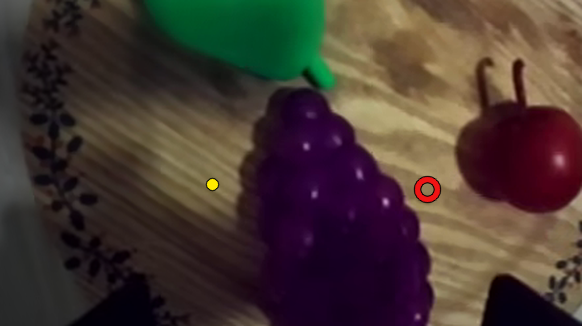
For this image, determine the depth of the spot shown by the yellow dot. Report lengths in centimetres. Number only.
22.0
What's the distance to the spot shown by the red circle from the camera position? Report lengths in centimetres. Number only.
23.6
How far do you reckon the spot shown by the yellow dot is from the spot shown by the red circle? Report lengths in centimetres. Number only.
10.0
